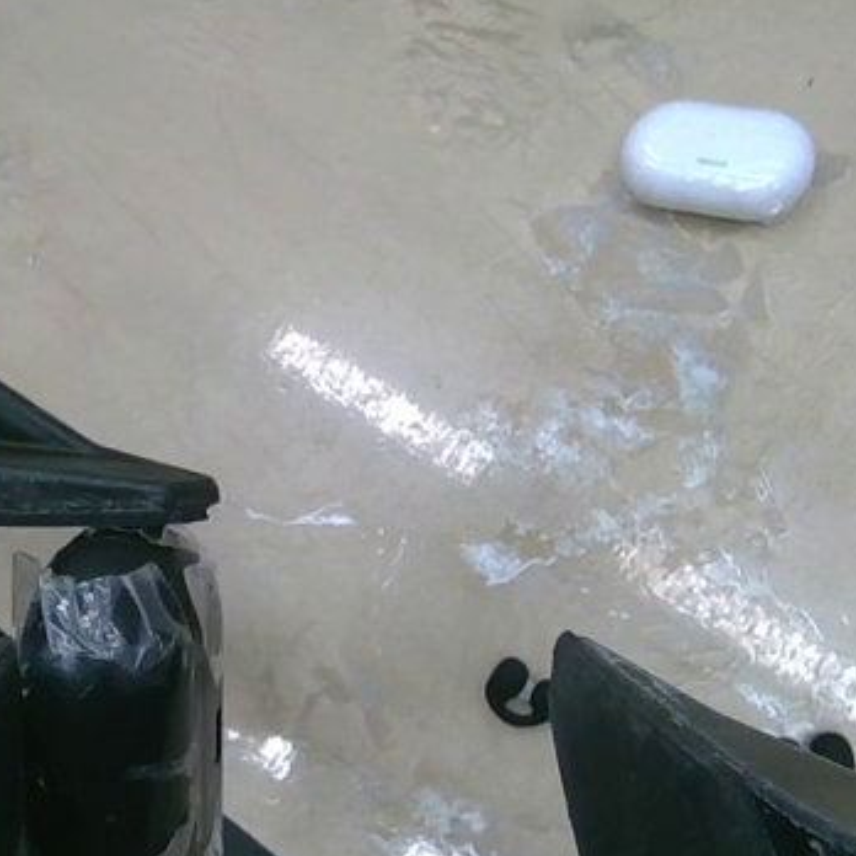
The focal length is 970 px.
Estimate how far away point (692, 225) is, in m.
0.368
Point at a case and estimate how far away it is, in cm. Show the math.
Pixel: (719, 161)
Edges: (624, 149), (812, 172)
Size in the image = √((812 - 624)² + (172 - 149)²) = 189 px
Physical size ≈ 6.6 cm
Depth = focal length · physical size / size in the image = 970 · 6.6 / 189 = 33.9 cm
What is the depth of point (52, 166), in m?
0.462
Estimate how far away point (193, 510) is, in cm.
13.5
